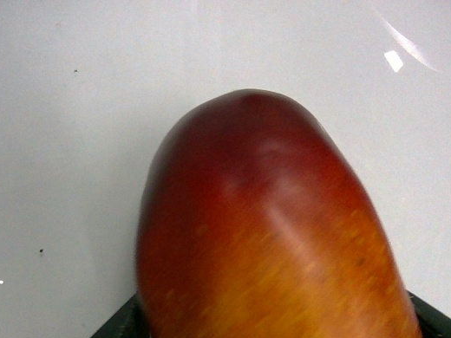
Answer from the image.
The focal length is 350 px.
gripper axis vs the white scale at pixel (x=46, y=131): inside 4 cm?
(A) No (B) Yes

A

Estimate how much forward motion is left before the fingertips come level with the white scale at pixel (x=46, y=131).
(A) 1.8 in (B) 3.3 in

A

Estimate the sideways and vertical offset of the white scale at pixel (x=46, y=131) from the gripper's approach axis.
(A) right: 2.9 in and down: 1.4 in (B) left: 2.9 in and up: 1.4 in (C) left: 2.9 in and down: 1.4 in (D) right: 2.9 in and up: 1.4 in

B

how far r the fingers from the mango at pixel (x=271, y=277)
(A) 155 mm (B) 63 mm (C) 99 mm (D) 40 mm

D

